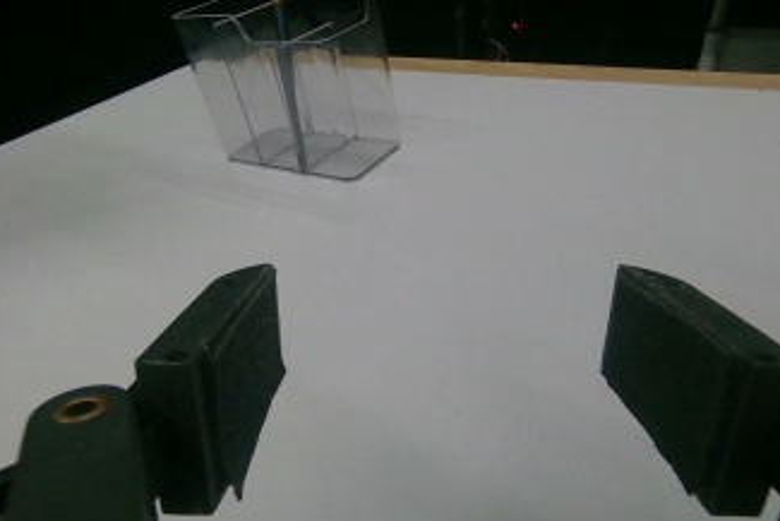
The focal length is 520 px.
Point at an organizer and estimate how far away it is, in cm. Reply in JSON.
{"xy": [289, 54], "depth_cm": 29.0}
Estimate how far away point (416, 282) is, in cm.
24.1
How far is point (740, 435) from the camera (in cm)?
6.9
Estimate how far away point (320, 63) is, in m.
0.301
